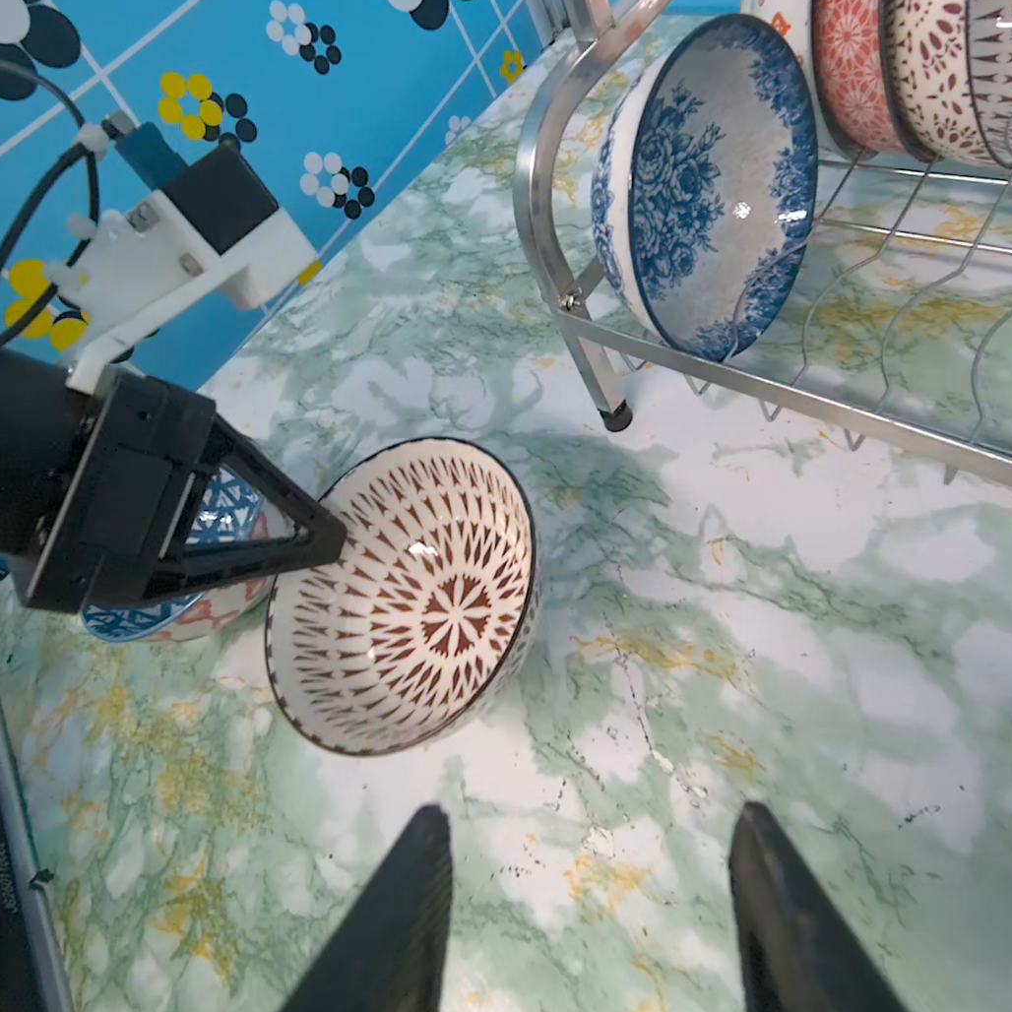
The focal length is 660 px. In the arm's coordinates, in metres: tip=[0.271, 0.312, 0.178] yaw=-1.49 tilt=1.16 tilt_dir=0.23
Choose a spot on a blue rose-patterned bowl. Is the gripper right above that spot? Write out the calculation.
Blue rose-patterned bowl: at (703, 196)
Spot straight below the gripper: (736, 949)
Offset right in the image ≈ 0.035 m (measured parallel to the ground, though from here the point appears left of the landing spot)
Offset up in the image ≈ 0.265 m
Image right, in the arm's axes = (cos(yaw), sin(yaw)) = (cos(-1.49), sin(-1.49)) = (0.081, -0.997)
Image up, in the arm's axes = (-sin(yaw), cos(yaw)) = (0.997, 0.081)
Move = offset right * image right + offset up * image up = 0.035 * (0.081, -0.997) + 0.265 * (0.997, 0.081) = (0.267, -0.013) m
Target = tip + move = (0.271, 0.312) + (0.267, -0.013) = (0.538, 0.299) m
Length of the move = sqrt(0.267^2 + (-0.013)^2) = 0.267 m
Lined up (within 0.02 m)? 0.267 >= 0.02, so no
